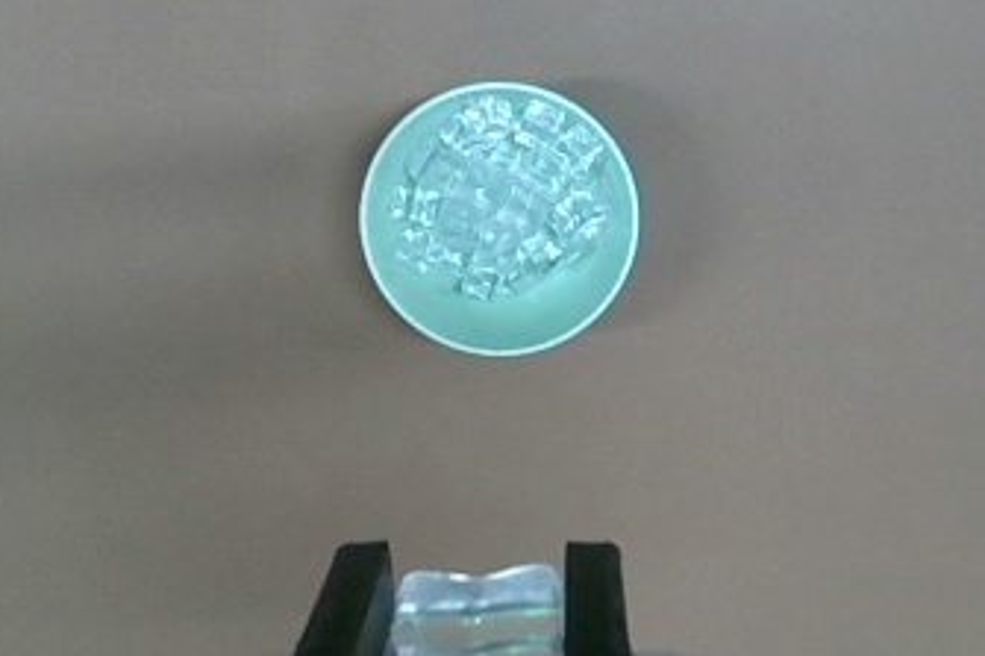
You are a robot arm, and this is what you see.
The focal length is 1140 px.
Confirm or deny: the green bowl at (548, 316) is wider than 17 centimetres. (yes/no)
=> No
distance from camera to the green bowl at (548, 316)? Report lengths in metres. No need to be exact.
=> 0.57 metres, roughly.
